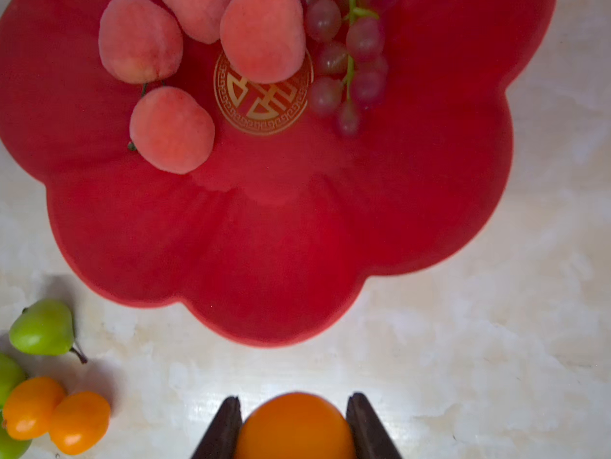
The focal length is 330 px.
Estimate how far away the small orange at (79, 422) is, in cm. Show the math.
Physical span ~ 3.1 cm
Endpoints: (60, 404), (99, 440)
Span in pixels = sqrt((99 - 60)**2 + (440 - 404)**2) = 53 px
Distance from the camera = focal length * physical span / span in pixels = 330 * 3.1 / 53 = 19.3 cm
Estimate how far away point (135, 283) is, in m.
0.16
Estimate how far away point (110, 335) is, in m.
0.22
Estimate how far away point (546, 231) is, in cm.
17.4
